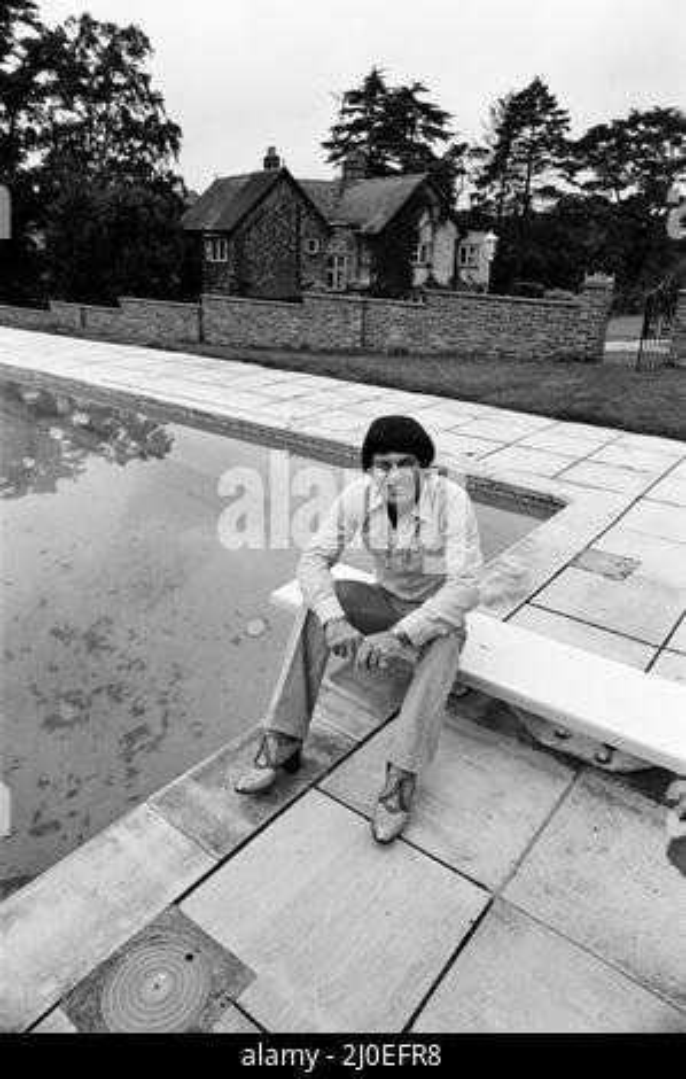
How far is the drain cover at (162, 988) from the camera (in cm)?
190.6
